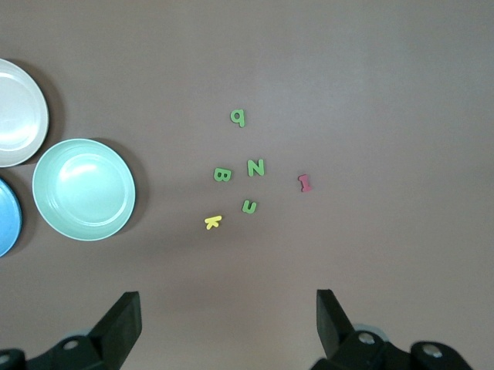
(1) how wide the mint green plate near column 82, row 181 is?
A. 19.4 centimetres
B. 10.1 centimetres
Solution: A
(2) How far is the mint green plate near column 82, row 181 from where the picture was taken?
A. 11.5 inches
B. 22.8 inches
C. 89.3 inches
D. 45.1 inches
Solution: B
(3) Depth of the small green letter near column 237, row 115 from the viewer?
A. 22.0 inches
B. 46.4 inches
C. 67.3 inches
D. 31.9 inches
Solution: A
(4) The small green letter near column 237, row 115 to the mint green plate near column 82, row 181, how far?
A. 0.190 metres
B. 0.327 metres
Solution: B
